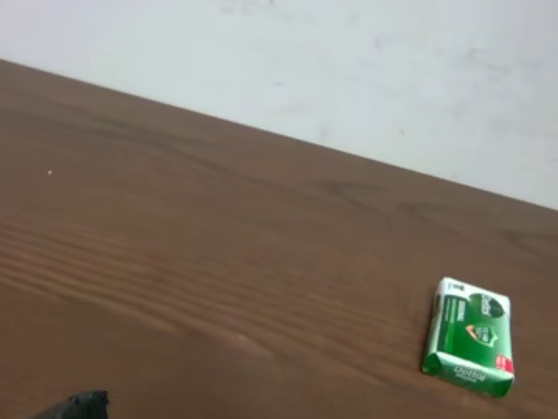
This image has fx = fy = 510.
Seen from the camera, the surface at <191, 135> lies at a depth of 22.9 inches.
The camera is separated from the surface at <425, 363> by 12.7 inches.
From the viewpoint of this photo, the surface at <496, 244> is 19.5 inches away.
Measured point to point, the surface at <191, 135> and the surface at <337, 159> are 6.6 inches apart.
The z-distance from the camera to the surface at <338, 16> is 21.6 inches.
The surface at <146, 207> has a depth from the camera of 17.5 inches.
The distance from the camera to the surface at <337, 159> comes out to 23.6 inches.
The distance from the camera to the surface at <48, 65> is 26.0 inches.
